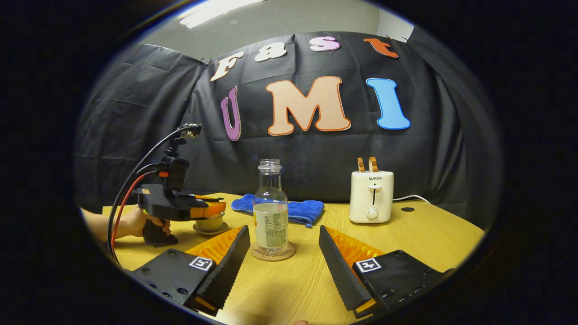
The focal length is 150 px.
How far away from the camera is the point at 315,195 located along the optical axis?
0.611 metres

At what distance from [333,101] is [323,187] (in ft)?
1.373

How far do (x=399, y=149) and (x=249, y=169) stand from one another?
2.370 feet

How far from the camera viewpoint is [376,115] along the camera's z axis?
48.9 cm

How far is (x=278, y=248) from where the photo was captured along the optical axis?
223mm

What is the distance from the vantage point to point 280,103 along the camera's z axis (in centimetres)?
58.9

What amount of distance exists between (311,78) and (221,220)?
2.386 feet

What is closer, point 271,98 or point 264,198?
point 264,198

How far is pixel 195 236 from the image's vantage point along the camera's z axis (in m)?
0.259

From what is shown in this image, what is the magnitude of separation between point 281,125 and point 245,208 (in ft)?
1.349

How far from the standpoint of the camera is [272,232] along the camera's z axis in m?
0.216

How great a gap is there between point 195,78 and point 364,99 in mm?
1366

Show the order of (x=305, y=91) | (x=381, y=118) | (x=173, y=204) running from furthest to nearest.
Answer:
(x=305, y=91) → (x=381, y=118) → (x=173, y=204)

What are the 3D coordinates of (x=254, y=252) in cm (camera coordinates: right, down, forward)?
(-7.1, 19.3, 23.0)

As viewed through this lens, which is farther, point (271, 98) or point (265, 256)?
point (271, 98)

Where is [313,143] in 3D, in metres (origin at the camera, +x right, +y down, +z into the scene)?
(0.094, -0.108, 0.580)

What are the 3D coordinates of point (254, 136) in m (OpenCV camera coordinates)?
(-0.173, -0.164, 0.666)

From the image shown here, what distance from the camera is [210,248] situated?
8.6 centimetres

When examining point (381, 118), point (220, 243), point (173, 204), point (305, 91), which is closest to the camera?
point (220, 243)

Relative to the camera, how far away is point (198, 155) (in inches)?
29.45

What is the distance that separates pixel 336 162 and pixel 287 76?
1.763 ft

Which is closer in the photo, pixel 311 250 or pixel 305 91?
pixel 311 250

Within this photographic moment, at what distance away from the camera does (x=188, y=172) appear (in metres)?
0.733
